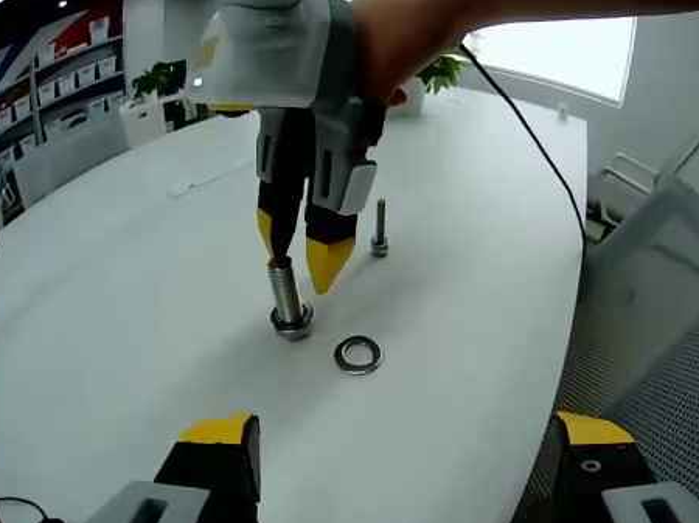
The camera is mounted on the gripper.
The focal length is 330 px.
Question: What's the depth to the spot at pixel (x=184, y=145)? Tell me briefly.
Answer: It's 30.5 in away.

Question: Which sits further from the lens, the spot at pixel (x=563, y=72) or the spot at pixel (x=151, y=340)? Tell me briefly.
Answer: The spot at pixel (x=563, y=72) is further away.

Question: Nearer to camera: the spot at pixel (x=485, y=447), or the spot at pixel (x=504, y=114)? Tell me briefly.
Answer: The spot at pixel (x=485, y=447) is nearer the lens.

Question: Estimate the depth separation of the spot at pixel (x=303, y=363) relative to the spot at pixel (x=361, y=415). Tell me briefly.
Answer: Roughly 1.4 in.

Question: Q: distance between the spot at pixel (x=485, y=447) and the spot at pixel (x=151, y=340)? Tell me briefly.
Answer: Just about 11.2 in.

